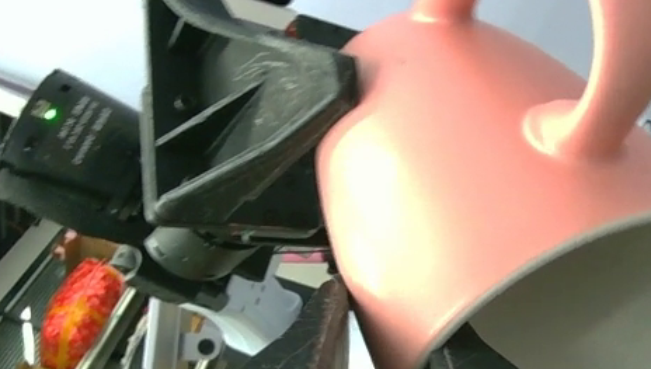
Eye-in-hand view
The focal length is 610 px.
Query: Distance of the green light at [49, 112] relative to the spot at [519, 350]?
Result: about 0.225 meters
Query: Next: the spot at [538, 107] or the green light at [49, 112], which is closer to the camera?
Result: the spot at [538, 107]
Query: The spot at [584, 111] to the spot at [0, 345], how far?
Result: about 4.345 meters
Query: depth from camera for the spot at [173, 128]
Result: about 0.201 meters
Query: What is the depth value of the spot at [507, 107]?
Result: about 0.120 meters
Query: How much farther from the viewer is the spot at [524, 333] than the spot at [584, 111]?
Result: about 0.054 meters
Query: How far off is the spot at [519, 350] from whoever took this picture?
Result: about 0.154 meters
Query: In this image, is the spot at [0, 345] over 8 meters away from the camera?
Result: nope
